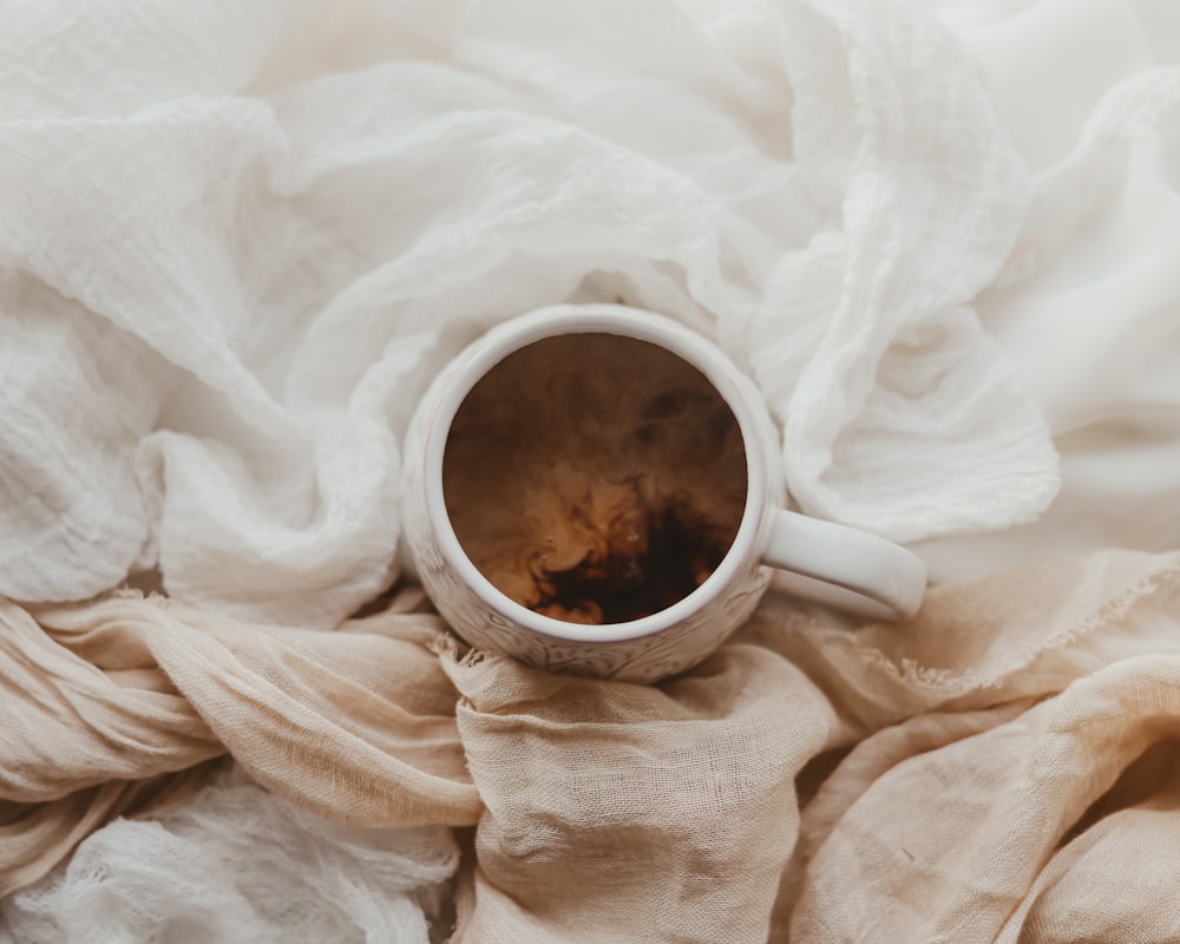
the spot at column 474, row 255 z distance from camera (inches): 18
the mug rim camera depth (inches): 16
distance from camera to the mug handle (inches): 16
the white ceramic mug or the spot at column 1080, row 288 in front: white ceramic mug
